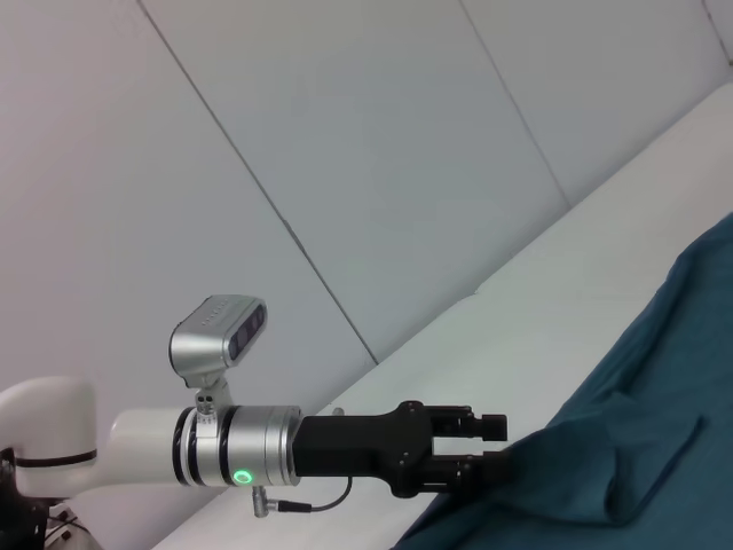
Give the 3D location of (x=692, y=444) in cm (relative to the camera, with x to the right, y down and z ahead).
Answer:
(20.0, 10.4, 43.8)

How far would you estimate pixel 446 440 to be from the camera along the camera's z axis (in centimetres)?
63.1

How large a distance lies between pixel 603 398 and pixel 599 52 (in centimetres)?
68.3

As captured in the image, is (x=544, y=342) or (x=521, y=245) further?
(x=521, y=245)

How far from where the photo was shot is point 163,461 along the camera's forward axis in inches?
19.20

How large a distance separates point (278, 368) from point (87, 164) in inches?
13.10

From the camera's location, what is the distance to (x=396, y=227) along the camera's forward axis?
94.0 cm

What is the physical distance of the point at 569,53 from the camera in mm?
1016

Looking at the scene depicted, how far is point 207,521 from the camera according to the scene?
800mm

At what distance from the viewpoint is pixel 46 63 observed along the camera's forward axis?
2.497 ft

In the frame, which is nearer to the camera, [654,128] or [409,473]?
[409,473]

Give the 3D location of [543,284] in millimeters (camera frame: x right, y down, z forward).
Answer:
(203, 8, 827)

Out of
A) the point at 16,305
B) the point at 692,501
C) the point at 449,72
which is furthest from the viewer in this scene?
the point at 449,72

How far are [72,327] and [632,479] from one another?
2.045 feet

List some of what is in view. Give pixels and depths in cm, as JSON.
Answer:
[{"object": "shirt", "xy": [641, 435], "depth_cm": 46.8}]

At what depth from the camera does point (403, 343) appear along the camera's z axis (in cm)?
95.5

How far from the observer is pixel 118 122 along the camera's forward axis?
795mm

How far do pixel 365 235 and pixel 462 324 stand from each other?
17.6 centimetres
